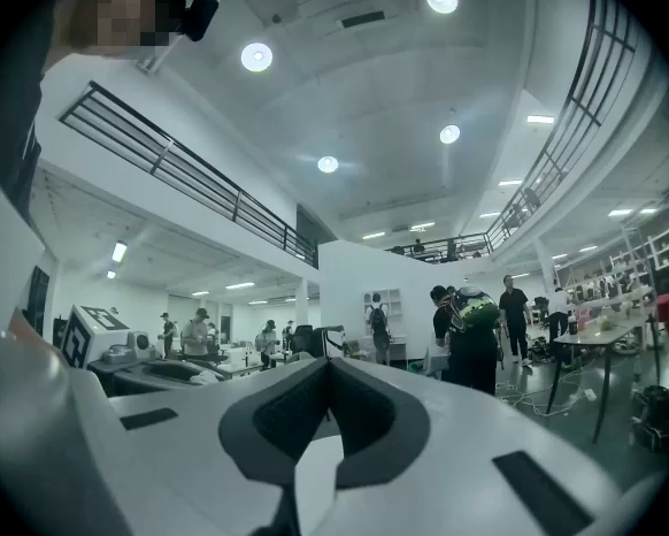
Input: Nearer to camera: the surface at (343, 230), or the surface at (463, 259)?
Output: surface at (463, 259)
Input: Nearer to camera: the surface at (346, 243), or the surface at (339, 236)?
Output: surface at (346, 243)
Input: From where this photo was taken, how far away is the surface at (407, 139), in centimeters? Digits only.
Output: 501
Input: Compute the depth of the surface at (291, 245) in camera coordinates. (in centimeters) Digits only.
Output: 570
